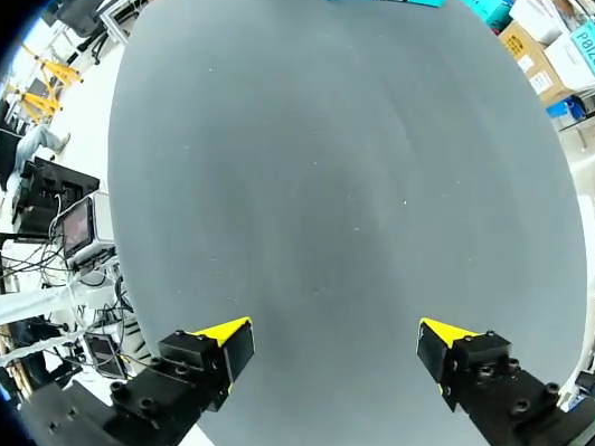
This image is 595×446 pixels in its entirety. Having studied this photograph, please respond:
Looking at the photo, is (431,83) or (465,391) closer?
(465,391)

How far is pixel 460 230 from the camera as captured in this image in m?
0.199

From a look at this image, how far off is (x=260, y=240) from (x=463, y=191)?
213 millimetres

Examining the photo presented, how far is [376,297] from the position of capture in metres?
0.197

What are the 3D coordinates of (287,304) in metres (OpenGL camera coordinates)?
(-0.010, -0.072, -0.200)

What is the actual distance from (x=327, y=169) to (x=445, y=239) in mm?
136

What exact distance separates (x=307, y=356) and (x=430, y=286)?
0.447 ft

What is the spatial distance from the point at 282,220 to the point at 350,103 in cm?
13.9

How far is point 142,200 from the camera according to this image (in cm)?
21.7

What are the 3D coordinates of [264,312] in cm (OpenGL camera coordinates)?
(-3.1, -8.0, -20.1)

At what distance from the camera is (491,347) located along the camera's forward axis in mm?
56

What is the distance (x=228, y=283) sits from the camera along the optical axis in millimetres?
205

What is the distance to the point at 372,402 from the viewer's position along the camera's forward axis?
18.6 centimetres

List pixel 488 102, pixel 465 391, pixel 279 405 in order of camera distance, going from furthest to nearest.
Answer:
1. pixel 488 102
2. pixel 279 405
3. pixel 465 391

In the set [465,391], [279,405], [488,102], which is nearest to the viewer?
[465,391]

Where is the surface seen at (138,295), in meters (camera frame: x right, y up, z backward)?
(-0.180, -0.076, -0.208)

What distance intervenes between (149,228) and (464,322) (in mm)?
351

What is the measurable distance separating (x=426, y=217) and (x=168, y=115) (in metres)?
0.305

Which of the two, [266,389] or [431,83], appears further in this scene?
[431,83]

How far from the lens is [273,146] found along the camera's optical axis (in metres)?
0.215

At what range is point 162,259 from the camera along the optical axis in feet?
0.689

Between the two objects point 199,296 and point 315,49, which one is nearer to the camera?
point 199,296

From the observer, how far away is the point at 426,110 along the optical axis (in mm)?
213
